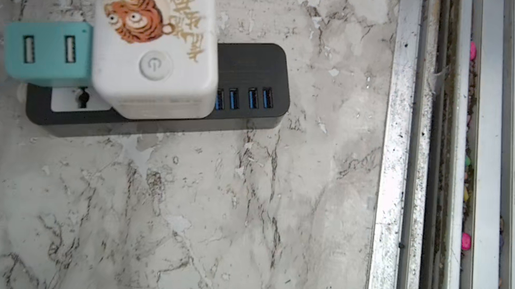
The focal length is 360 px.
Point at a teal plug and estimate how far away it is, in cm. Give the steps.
Position in the image: (47, 48)
Edges: (5, 54), (90, 54)
Size in pixels = 90 - 5 = 85 px
Physical size ≈ 3.8 cm
Distance from the camera = focal length * physical size / size in pixels = 360 * 3.8 / 85 = 16.1 cm
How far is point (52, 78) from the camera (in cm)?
16.5
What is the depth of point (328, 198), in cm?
25.3
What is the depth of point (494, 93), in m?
0.290
